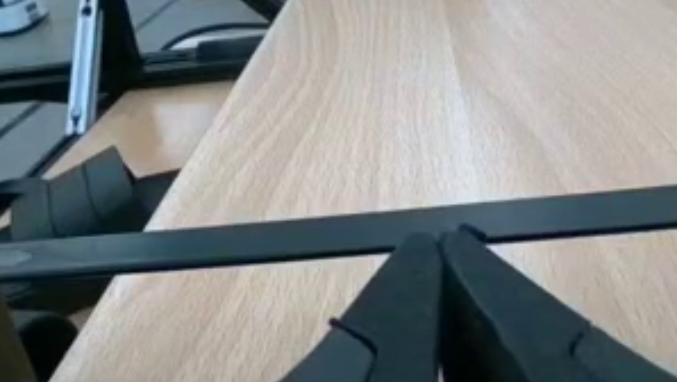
- the point at column 271, row 60 range from camera: 0.311 m.
- the point at column 80, row 126 range from camera: 0.689 m.
- the point at column 78, row 112 range from camera: 0.693 m.
- the point at column 82, row 201 range from camera: 0.435 m.
- the point at column 135, row 201 range from camera: 0.434 m.
